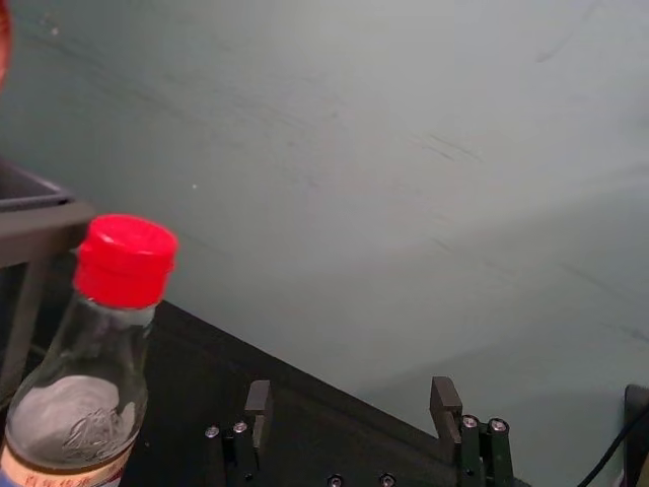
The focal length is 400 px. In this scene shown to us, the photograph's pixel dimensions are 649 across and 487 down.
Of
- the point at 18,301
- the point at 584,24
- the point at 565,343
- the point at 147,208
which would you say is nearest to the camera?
the point at 18,301

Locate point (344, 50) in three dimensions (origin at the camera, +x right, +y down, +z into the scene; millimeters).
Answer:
(31, -294, 601)

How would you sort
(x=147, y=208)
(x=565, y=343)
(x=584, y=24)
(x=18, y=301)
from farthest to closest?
(x=147, y=208) → (x=565, y=343) → (x=584, y=24) → (x=18, y=301)

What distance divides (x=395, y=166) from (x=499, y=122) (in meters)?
0.161

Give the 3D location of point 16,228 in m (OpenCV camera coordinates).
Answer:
(-0.096, -0.005, 0.124)

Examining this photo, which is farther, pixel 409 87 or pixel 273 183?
pixel 273 183

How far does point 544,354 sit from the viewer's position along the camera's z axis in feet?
2.109

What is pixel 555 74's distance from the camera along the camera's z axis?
551 mm

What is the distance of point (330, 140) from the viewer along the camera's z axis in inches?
25.05

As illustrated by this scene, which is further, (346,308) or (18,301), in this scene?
(346,308)

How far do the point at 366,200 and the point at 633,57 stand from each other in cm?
40.4

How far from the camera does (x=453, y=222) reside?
24.63 inches

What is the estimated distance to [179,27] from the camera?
0.636 m

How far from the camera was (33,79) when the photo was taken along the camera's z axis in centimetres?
69.8

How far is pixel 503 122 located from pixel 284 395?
48.4cm

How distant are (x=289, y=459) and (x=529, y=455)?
0.578 meters

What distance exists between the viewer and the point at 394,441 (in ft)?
1.230

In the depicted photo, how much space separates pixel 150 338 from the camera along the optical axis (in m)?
0.354

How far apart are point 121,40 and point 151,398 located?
0.616m

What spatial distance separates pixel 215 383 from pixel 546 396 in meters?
0.576

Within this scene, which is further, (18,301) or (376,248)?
(376,248)

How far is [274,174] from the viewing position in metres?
0.666

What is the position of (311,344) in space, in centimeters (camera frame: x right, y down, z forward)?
(-2.2, 18.2, 72.8)
